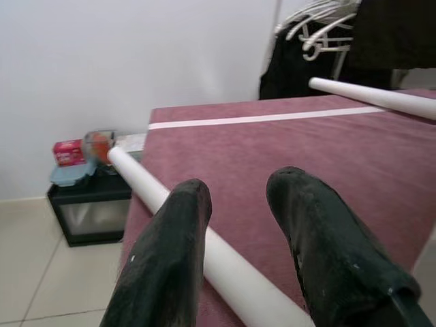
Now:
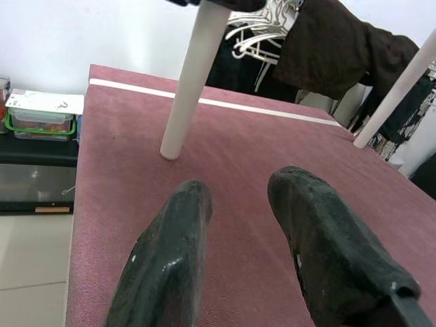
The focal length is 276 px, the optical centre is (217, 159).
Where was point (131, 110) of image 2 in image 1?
[183, 147]
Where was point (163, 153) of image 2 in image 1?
hidden
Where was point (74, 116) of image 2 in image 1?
hidden
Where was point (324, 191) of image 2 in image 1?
on the gripper
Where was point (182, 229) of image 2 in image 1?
on the gripper
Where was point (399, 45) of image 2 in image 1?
out of view
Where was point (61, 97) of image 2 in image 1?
hidden
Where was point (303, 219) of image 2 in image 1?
on the gripper
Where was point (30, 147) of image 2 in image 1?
hidden
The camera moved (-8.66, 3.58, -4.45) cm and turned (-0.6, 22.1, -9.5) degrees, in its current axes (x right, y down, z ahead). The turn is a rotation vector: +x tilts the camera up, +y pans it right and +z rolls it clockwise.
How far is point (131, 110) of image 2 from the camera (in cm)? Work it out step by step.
Same point in image 1: (183, 147)
Lens distortion: small
Corrected for the turn = (183, 147) rotated by (0.6, -22.1, 9.5) degrees = (67, 126)
Parallax in x = 67 - 131 = -64 px
Pixels from centre = 67 - 217 = -150 px
Depth = (focal length × move right - pixels from centre × move ahead) / parallax = (276 × (-8.66) - (-150) × (-4.45)) / (-64) = (-2390.16 - 667.5) / (-64) = -3057.66 / (-64) = 47.8 cm
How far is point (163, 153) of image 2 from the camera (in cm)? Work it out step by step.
Same point in image 1: hidden, so can't triangulate
Depth ≈ 37.9 cm
